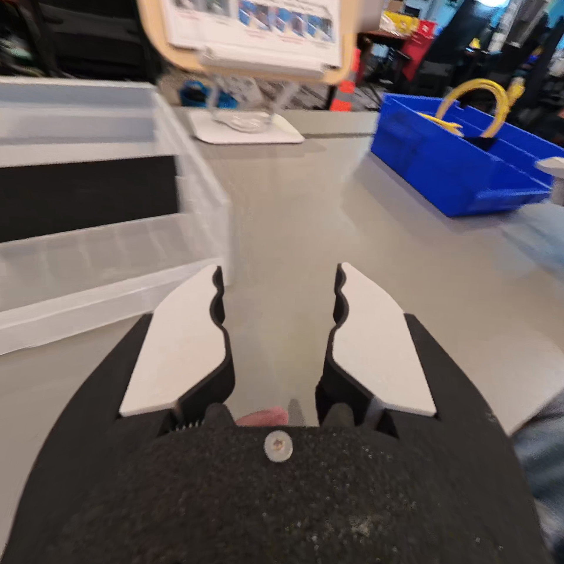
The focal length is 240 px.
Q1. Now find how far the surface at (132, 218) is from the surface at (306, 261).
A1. About 21.6 centimetres

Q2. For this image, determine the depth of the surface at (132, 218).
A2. About 28.4 centimetres

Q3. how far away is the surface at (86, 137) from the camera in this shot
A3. About 31.5 centimetres

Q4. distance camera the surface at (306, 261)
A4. About 29.0 centimetres

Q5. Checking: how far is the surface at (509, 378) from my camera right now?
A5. About 22.9 centimetres

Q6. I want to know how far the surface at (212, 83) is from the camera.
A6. About 41.8 centimetres

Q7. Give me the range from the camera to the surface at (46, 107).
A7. About 28.0 centimetres

